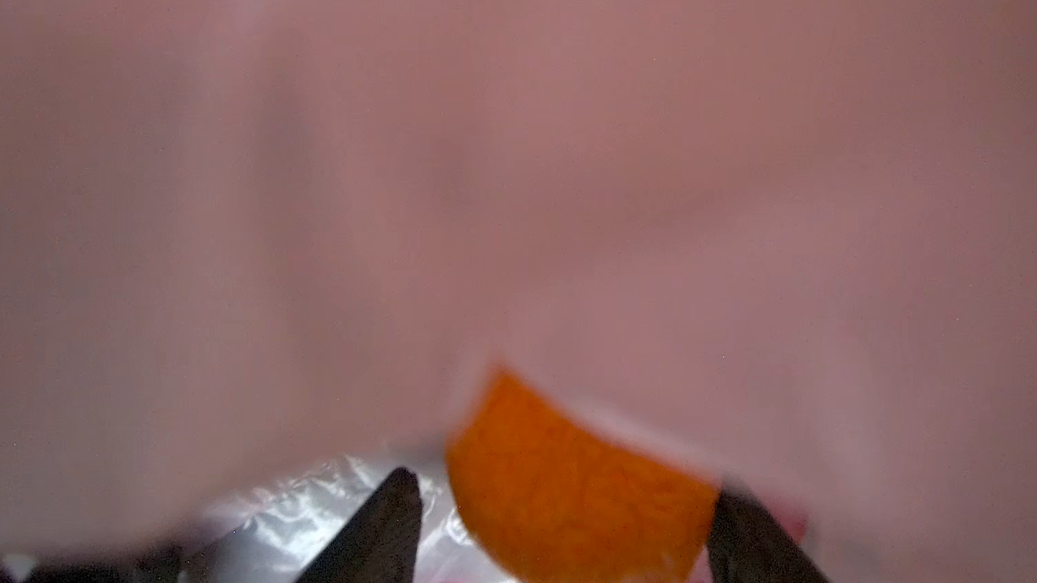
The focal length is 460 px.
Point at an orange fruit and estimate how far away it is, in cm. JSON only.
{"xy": [583, 516], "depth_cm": 7.9}
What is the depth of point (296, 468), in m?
0.113
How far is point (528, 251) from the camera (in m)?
0.137
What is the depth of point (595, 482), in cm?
8.1
